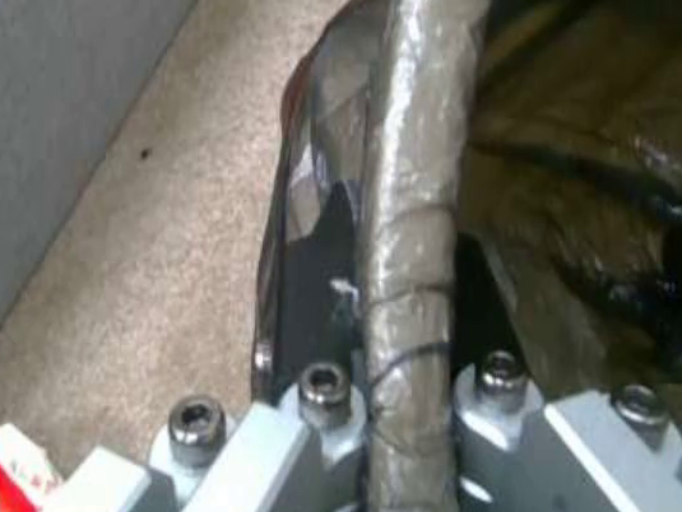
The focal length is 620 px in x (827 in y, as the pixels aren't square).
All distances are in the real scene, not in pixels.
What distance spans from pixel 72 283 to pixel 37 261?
1.36 inches

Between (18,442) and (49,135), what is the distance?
0.20 m

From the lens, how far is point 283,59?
0.62 m

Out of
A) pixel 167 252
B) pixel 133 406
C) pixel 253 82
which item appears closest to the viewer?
pixel 133 406

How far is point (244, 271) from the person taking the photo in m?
0.49

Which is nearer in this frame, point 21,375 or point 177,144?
point 21,375

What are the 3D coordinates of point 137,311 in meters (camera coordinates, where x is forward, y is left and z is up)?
(0.478, 0.161, -0.033)

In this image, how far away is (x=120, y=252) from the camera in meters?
0.51

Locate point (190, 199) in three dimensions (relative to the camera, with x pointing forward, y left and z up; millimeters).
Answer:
(532, 131, 37)

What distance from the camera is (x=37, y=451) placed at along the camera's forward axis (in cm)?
34.6

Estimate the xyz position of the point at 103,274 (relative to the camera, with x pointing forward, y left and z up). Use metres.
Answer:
(0.495, 0.194, -0.011)

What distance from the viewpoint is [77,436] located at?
430 mm

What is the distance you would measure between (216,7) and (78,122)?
21.6cm

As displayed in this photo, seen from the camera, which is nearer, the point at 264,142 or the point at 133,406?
the point at 133,406

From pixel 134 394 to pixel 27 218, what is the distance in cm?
13.9

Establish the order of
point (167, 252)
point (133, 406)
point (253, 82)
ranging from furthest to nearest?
point (253, 82), point (167, 252), point (133, 406)

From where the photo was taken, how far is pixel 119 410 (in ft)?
1.44

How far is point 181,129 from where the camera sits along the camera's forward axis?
0.57 meters

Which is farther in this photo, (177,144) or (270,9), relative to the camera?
(270,9)

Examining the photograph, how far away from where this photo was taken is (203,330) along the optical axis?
0.47 meters

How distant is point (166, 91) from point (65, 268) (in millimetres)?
172

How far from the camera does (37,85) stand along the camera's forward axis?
1.445 ft

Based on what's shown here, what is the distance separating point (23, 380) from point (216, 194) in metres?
0.19
